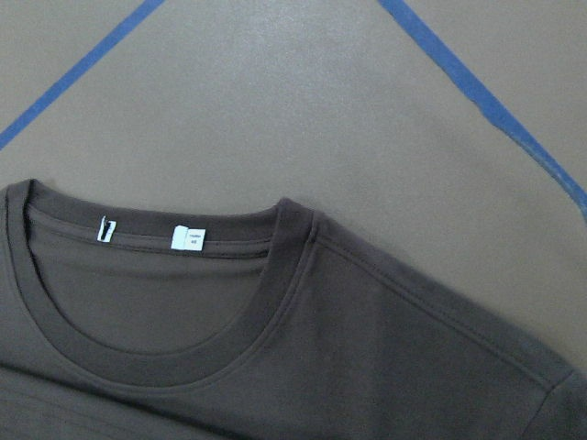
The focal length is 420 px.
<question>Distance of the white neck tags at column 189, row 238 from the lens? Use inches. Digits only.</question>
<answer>9.6</answer>
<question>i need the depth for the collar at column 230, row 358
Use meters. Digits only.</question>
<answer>0.228</answer>
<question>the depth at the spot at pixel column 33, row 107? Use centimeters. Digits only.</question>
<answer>28.6</answer>
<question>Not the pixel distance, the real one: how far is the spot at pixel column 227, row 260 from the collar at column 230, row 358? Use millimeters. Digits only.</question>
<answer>53</answer>
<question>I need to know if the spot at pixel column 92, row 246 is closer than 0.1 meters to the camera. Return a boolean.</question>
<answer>False</answer>
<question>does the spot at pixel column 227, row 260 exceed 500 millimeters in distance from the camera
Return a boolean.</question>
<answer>False</answer>
